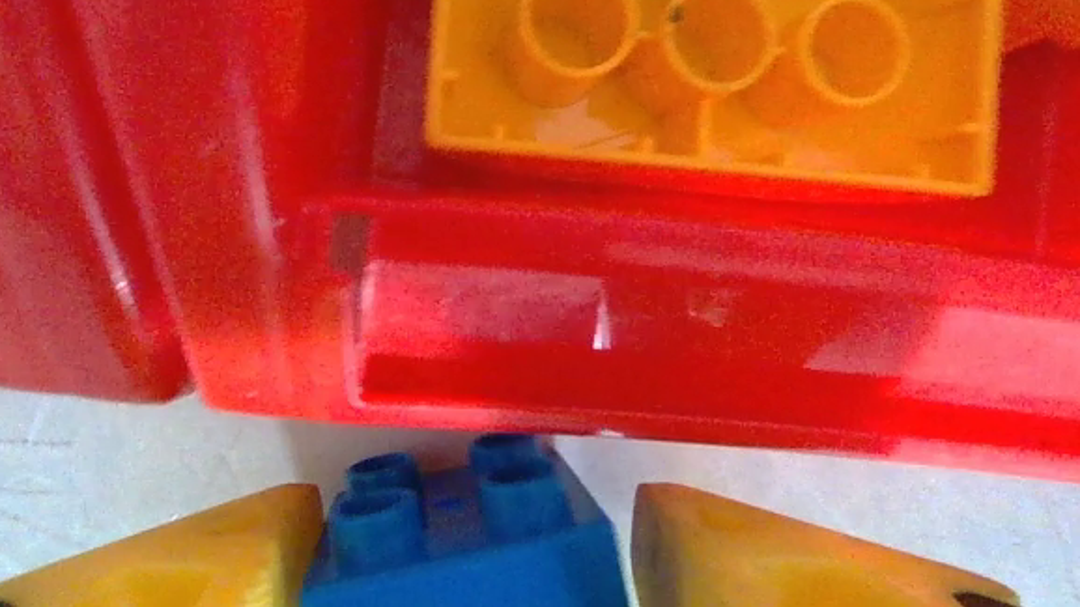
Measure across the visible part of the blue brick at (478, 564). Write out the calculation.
True size ≈ 3.2 cm
Endpoints: (314, 564), (619, 564)
Size in pixels = 619 − 314 = 305 px
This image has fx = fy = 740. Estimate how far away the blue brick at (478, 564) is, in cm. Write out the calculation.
Distance = focal length × true size ÷ size in pixels = 740 × 3.2 ÷ 305 = 7.8 cm
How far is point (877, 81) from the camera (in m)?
0.08
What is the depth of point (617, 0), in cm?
7.8
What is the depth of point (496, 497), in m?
0.08
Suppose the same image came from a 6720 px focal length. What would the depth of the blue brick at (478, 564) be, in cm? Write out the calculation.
Distance = focal length × true size ÷ size in pixels = 6720 × 3.2 ÷ 305 = 70.5 cm
